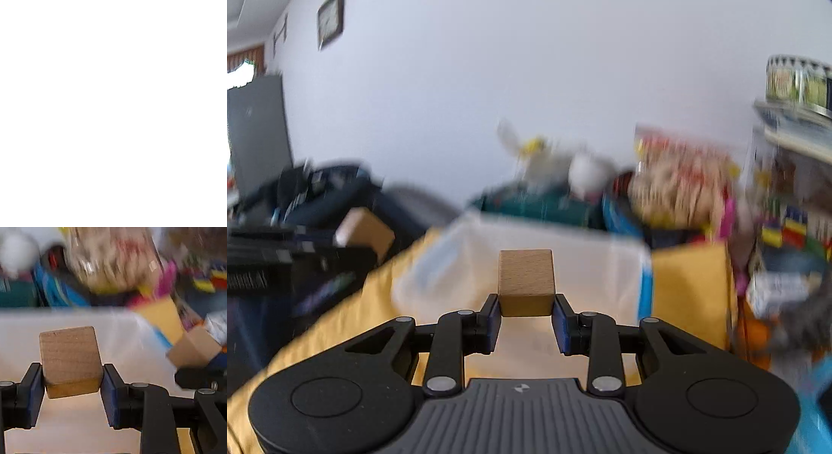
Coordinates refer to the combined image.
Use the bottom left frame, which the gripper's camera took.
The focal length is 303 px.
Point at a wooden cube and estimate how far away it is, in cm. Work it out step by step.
Position in the image: (70, 361)
Edge pixels: (65, 329), (76, 396)
Apparent span = √((76 − 65)² + (396 − 329)²) = 68 px
True span ≈ 3.4 cm
Distance = focal length × true span ÷ apparent span = 303 × 3.4 ÷ 68 = 15.2 cm
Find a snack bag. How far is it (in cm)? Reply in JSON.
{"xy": [113, 250], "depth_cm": 65.0}
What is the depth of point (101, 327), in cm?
44.9
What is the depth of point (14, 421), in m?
0.101
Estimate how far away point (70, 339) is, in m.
0.151
